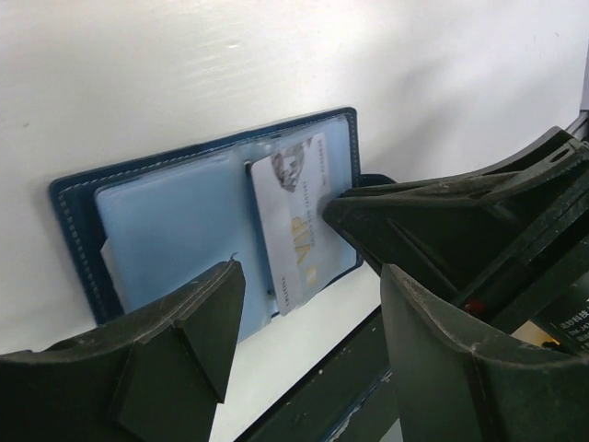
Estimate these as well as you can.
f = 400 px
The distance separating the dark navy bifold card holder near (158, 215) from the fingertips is 6.4 centimeters.
